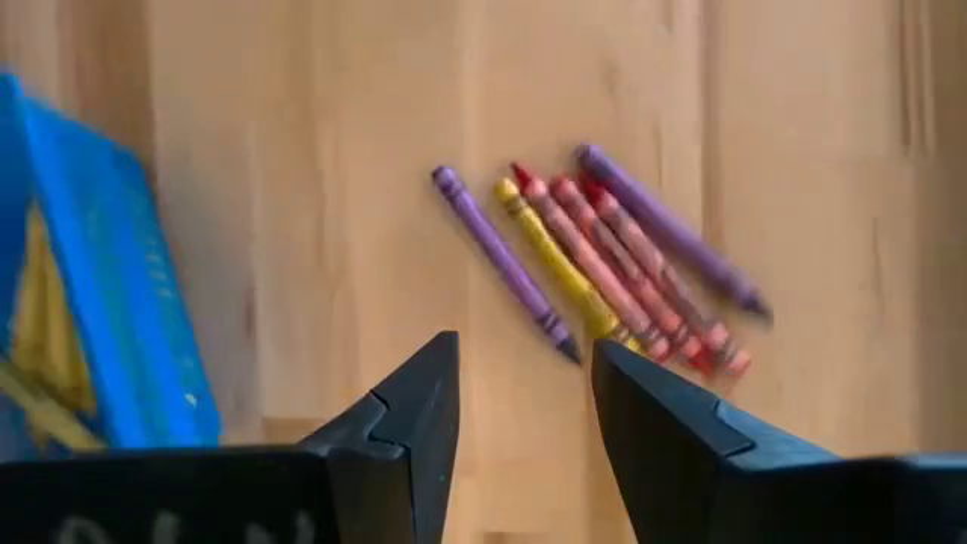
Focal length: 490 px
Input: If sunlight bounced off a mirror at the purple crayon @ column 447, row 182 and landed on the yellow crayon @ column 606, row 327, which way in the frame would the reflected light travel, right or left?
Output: right
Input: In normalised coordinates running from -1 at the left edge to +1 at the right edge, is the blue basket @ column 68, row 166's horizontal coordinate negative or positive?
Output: negative
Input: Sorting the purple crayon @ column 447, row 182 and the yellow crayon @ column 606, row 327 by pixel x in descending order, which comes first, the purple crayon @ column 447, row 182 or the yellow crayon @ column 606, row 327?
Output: the yellow crayon
